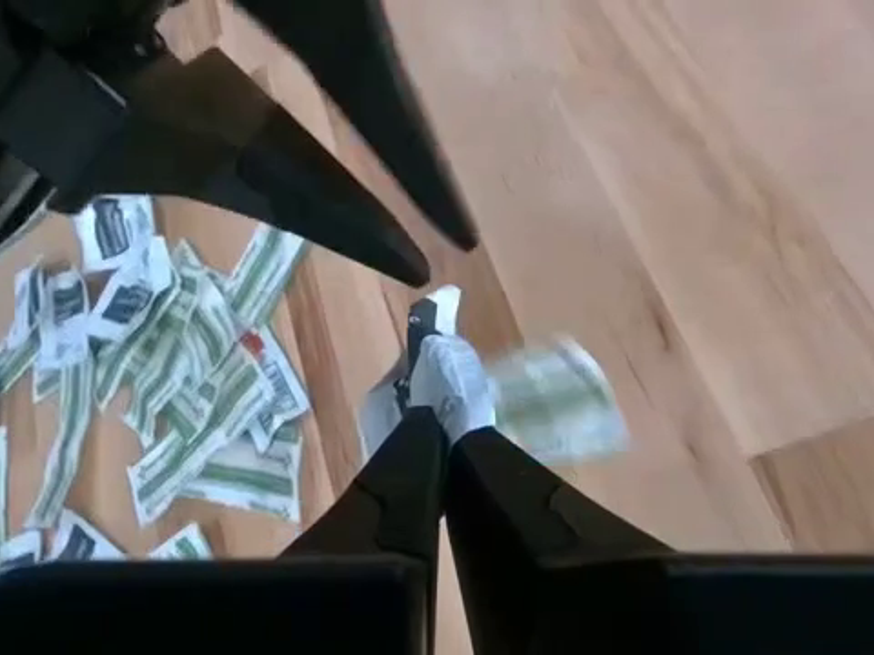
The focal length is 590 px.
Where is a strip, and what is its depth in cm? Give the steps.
Pixel: (60, 470)
Endpoints: (44, 526), (84, 360)
Apparent size = sqrt((84 - 44)^2 + (526 - 360)^2) = 171 px
True size: about 8.6 cm
Depth = focal length * true size / apparent size = 590 * 8.6 / 171 = 29.7 cm
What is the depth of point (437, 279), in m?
0.22
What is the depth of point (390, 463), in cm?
8.0
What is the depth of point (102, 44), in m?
0.11
